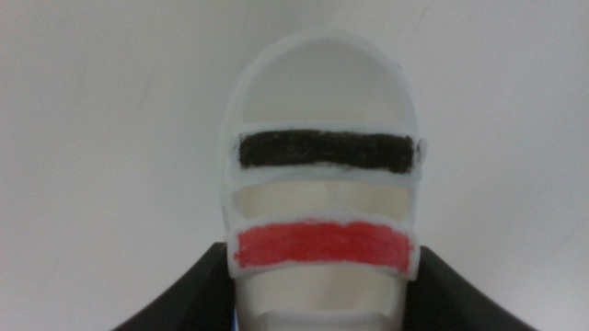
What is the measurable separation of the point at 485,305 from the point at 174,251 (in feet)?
0.562

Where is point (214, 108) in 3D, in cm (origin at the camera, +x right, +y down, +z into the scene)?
(-3.9, -2.7, 20.5)

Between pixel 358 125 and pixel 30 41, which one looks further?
pixel 30 41

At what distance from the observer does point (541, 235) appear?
202 millimetres

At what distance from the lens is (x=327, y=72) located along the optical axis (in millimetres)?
120

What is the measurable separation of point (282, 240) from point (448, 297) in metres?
0.040

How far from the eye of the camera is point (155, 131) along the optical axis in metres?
0.209

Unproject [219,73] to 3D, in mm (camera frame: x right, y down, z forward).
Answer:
(-36, -44, 201)

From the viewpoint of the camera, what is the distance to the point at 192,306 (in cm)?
8.2

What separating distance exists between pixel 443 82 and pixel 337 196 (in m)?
0.112

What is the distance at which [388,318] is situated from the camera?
10.6 centimetres

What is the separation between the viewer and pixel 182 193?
0.214 meters

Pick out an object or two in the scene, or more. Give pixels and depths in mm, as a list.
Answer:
- shoe (322, 185): 108 mm

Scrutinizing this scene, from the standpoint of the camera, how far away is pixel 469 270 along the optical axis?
20.9 centimetres

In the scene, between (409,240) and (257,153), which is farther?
(409,240)

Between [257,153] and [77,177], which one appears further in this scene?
[77,177]

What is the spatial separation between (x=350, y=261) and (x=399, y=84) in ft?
0.375

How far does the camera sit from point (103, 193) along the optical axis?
218 mm
